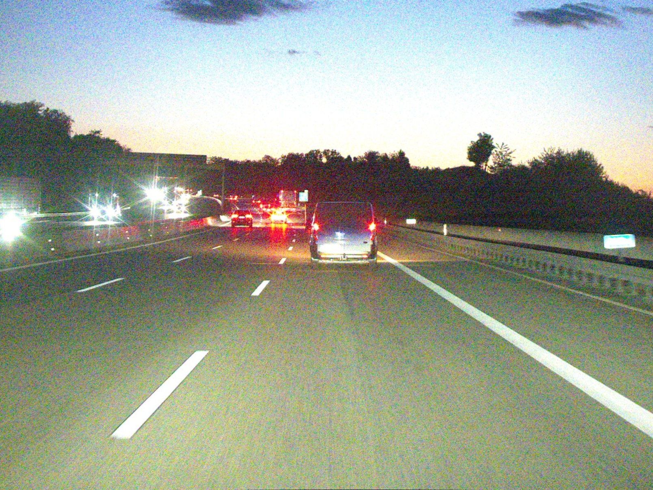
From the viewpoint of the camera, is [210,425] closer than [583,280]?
Yes

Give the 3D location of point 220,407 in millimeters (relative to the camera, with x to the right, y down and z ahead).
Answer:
(-852, 1297, 11256)

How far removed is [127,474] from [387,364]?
6494 millimetres

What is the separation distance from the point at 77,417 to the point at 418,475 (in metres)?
3.33

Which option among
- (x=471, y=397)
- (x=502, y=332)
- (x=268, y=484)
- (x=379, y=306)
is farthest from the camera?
(x=379, y=306)

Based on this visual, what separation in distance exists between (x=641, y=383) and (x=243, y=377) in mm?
3778

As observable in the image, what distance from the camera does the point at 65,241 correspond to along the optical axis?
5106 cm

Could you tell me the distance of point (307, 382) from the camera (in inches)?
517

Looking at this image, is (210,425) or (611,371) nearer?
(210,425)

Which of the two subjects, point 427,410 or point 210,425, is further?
point 427,410

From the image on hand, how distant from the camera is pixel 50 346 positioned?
16.2 metres

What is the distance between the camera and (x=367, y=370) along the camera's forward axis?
14.1m

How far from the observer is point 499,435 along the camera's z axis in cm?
995

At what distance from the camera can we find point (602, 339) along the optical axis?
1803 centimetres

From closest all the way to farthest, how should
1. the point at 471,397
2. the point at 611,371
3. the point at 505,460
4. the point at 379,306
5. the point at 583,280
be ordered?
the point at 505,460 → the point at 471,397 → the point at 611,371 → the point at 379,306 → the point at 583,280

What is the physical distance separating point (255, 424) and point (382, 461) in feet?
5.87

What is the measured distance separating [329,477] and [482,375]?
5635 mm

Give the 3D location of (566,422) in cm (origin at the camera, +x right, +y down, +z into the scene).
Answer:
(183, 134, 1062)

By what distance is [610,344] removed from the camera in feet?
56.6

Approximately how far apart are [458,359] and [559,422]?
455 cm

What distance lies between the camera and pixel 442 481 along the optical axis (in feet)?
27.0

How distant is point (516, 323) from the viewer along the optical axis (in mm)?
20528

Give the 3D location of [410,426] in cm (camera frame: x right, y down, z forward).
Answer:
(63, 134, 1042)
